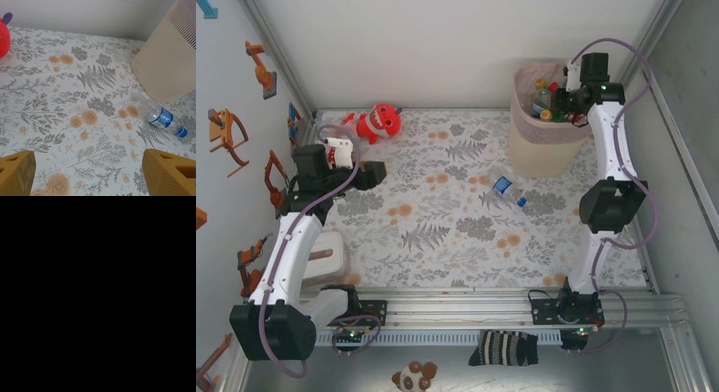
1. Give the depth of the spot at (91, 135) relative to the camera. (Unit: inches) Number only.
15.1
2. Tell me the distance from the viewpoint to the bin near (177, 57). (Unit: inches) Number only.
17.5
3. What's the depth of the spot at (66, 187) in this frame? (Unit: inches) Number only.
11.8
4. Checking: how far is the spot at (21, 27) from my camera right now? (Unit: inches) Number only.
20.3
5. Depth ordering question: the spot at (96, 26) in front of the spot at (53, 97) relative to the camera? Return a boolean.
false
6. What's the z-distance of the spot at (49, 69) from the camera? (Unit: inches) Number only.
16.9
